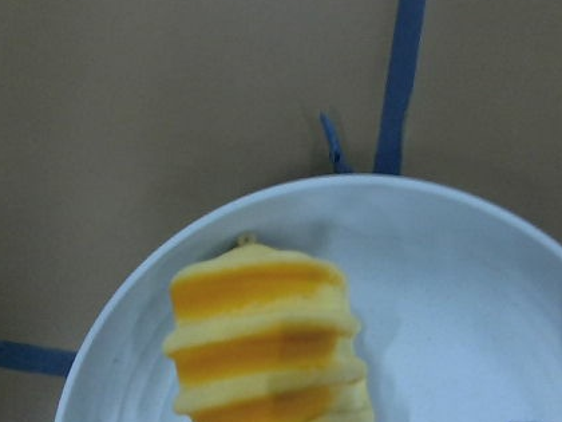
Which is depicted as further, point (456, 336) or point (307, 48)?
point (307, 48)

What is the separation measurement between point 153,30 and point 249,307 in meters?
0.12

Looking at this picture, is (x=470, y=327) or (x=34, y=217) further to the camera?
(x=34, y=217)

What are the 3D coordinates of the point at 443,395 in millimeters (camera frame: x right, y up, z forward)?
(56, -64, 211)

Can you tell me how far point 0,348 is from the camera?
241 mm

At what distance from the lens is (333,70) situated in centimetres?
23.1

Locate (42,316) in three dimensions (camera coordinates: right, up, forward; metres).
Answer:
(-0.090, -0.040, 0.240)

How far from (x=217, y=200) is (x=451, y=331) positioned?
97 millimetres

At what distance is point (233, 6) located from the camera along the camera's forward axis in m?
0.24

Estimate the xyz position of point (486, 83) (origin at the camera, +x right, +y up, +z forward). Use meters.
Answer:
(0.074, 0.046, 0.222)

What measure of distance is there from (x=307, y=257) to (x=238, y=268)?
0.070 ft

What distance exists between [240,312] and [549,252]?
3.79 inches

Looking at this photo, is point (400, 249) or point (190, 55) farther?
point (190, 55)

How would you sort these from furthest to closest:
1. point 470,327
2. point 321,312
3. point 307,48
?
1. point 307,48
2. point 470,327
3. point 321,312

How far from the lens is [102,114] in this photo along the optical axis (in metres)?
0.24

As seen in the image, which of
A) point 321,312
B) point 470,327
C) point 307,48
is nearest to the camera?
point 321,312

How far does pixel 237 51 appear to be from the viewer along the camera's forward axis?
238mm

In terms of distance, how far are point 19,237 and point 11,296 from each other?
0.89 inches

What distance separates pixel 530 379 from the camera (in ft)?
0.67

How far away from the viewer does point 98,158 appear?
0.24m

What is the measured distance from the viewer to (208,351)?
0.608 feet

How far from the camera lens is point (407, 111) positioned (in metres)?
0.23

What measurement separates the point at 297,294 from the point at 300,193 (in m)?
0.03
